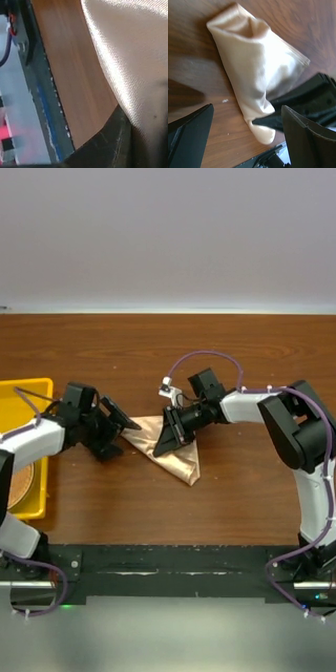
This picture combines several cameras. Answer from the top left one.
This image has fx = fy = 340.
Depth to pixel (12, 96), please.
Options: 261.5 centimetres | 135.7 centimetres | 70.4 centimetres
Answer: 70.4 centimetres
